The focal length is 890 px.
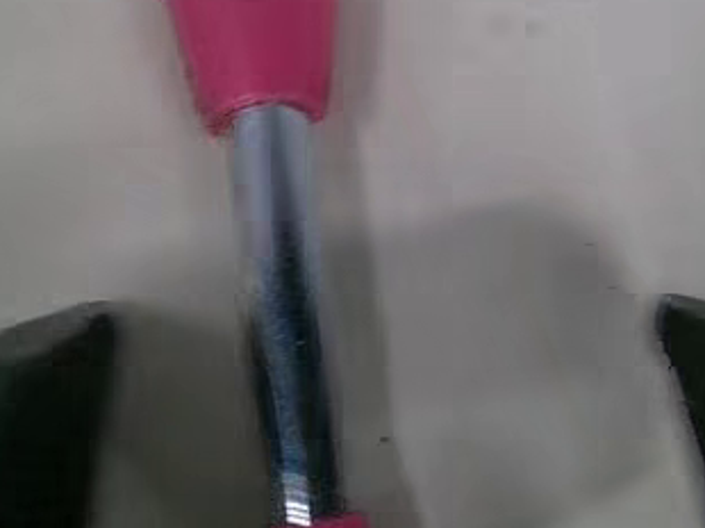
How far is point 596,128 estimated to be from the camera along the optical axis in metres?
0.120

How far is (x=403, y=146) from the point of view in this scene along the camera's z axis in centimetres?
11.5

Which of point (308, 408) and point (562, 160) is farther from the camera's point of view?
point (562, 160)

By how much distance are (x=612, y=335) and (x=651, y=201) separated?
1.9 cm

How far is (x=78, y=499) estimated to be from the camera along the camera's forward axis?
0.274 feet

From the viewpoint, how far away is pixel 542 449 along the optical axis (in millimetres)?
107

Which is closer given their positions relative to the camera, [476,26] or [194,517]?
[194,517]

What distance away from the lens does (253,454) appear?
103mm

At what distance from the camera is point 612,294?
0.370ft

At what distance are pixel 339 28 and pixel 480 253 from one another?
0.035 m

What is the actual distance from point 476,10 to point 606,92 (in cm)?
2.1

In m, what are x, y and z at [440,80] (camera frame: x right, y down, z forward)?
(0.011, -0.024, 0.118)

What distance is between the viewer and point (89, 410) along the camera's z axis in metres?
0.086

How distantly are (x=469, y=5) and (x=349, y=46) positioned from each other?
18 mm

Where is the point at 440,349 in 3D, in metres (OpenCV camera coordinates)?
(0.010, 0.010, 0.108)

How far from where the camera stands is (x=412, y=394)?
0.106 m

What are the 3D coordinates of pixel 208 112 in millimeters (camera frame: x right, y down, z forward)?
(-17, -18, 105)

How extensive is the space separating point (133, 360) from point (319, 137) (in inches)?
1.42

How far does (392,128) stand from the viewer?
0.378 feet
